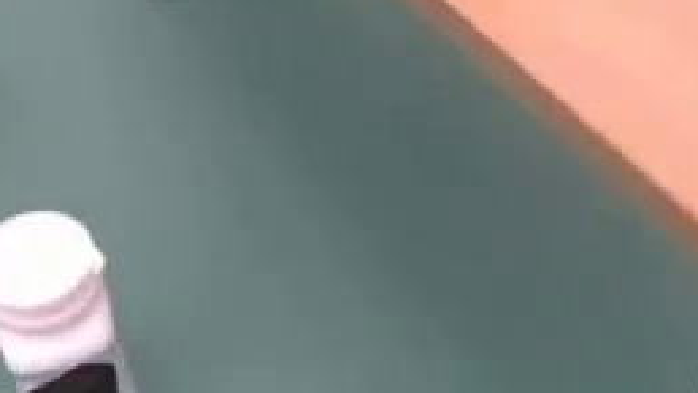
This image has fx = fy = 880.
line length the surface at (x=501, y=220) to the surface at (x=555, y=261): 3 centimetres
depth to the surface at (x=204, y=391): 34 centimetres
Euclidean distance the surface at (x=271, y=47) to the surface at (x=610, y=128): 28 centimetres
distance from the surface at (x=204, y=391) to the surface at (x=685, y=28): 21 centimetres
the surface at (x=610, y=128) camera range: 23 centimetres
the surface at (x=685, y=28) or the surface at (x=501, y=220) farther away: the surface at (x=501, y=220)
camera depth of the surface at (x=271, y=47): 48 centimetres
